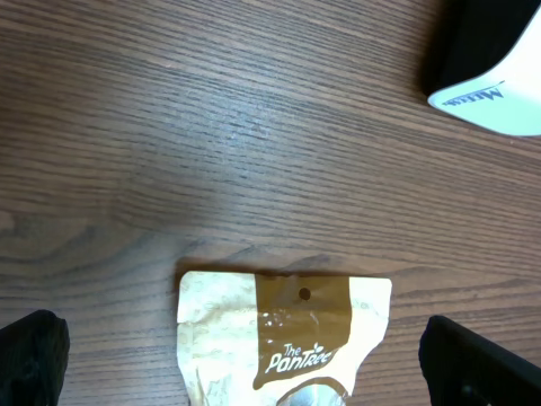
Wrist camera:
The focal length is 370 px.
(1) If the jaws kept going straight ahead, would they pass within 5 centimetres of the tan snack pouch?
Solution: no
